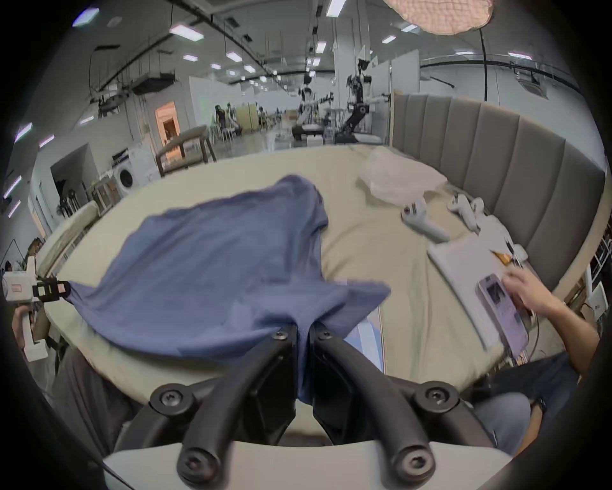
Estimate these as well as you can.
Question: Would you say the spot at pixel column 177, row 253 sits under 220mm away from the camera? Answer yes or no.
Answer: No.

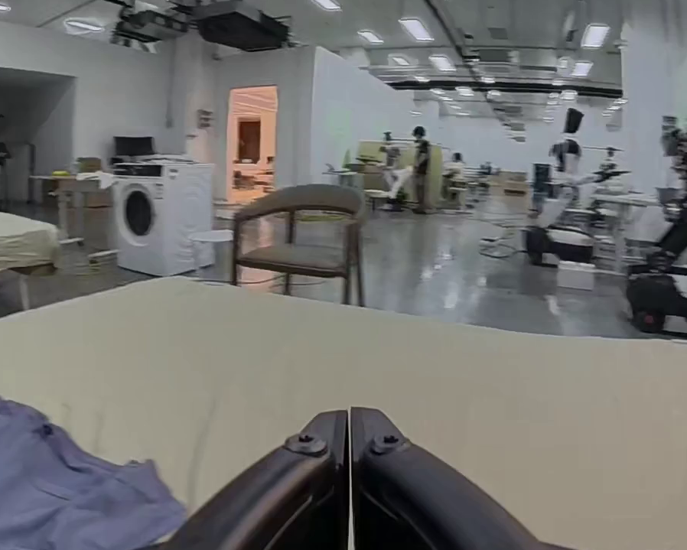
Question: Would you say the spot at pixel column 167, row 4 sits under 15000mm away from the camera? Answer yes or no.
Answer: Yes.

